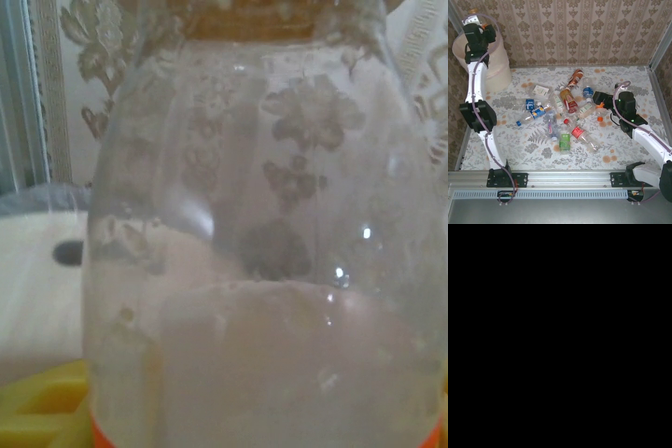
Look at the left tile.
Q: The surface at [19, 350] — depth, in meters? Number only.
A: 0.246
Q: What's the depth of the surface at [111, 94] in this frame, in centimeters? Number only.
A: 26.3
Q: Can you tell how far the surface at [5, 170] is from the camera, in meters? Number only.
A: 0.292
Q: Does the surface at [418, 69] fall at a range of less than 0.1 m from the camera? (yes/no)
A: No
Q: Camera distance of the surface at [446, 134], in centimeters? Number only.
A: 21.0
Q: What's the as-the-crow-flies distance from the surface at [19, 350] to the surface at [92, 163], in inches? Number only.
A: 5.7
